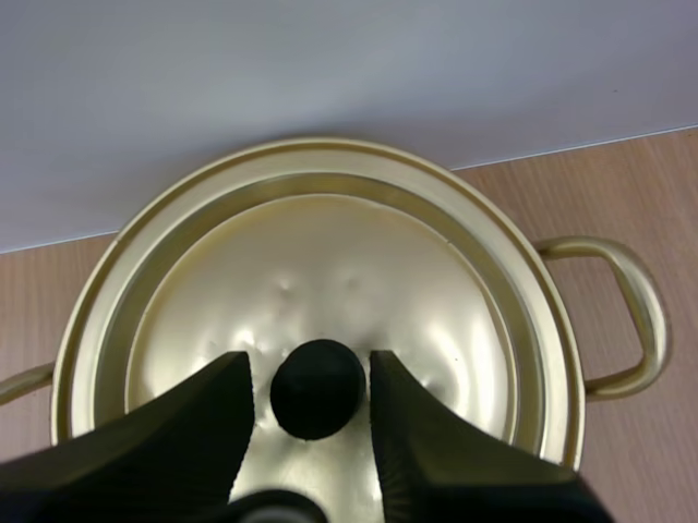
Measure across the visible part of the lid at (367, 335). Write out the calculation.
Actual size ≈ 16.6 cm
Edges: (97, 269), (581, 388)
Apparent size = √((581 - 97)² + (388 - 269)²) = 498 px
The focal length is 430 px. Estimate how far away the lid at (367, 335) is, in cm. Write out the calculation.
Distance from the camera = focal length × actual size / apparent size = 430 × 16.6 / 498 = 14.3 cm
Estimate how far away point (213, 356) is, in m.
0.14
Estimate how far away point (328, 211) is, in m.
0.15
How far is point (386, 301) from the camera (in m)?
0.14
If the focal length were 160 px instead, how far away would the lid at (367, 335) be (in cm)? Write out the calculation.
Distance from the camera = focal length × actual size / apparent size = 160 × 16.6 / 498 = 5.3 cm
